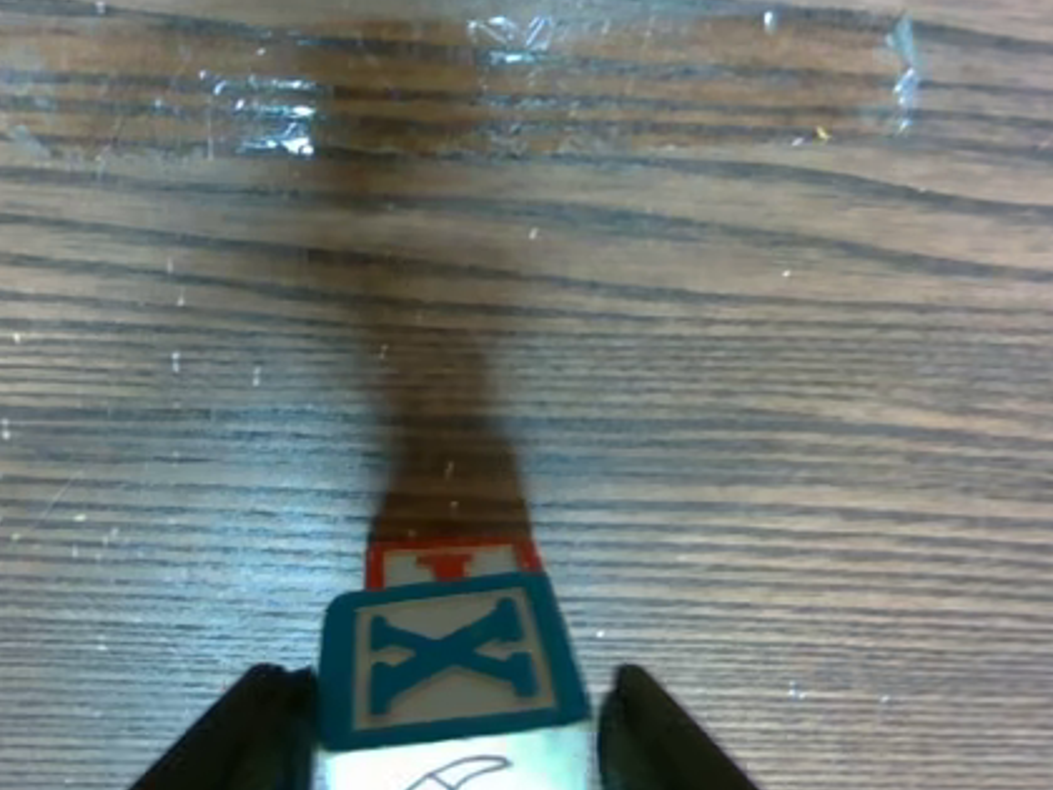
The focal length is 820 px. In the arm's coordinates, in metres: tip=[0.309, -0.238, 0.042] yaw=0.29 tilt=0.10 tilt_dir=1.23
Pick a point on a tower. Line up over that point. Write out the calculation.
Tower: at (452, 660)
Spot straight below the gripper: (420, 712)
Offset right in the image ≈ 0.004 m
Offset up in the image ≈ 0.004 m
Image right, in the arm's axes = (cos(yaw), sin(yaw)) = (cos(0.29), sin(0.29)) = (0.958, 0.286)
Image up, in the arm's axes = (-sin(yaw), cos(yaw)) = (-0.286, 0.958)
Move = offset right × image right + offset up × image up = 0.004 × (0.958, 0.286) + 0.004 × (-0.286, 0.958) = (0.003, 0.005) m
Goal = tip + move = (0.309, -0.238) + (0.003, 0.005) = (0.312, -0.233) m
Length of the move = √(0.003² + 0.005²) = 0.006 m
Lined up before moving (within 0.02 m)? 0.006 < 0.02, so yes
